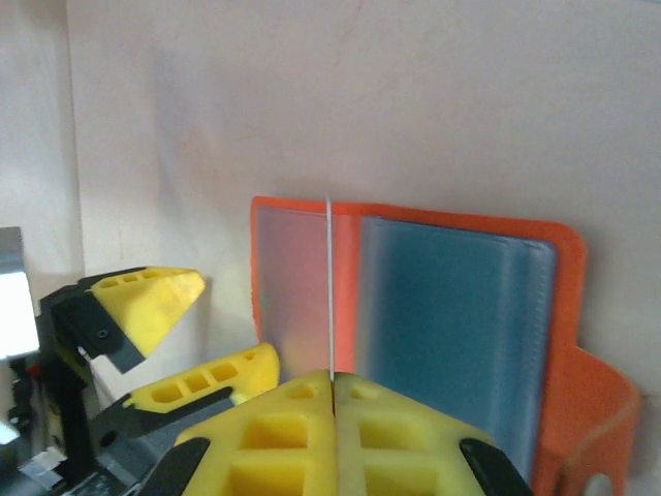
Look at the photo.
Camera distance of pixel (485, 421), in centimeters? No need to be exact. 12 cm
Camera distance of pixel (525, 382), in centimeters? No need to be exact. 11 cm
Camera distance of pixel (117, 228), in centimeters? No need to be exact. 44 cm
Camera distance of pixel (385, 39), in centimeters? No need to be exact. 14 cm
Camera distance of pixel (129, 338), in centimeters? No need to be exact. 25 cm
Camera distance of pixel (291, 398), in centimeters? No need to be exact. 8 cm
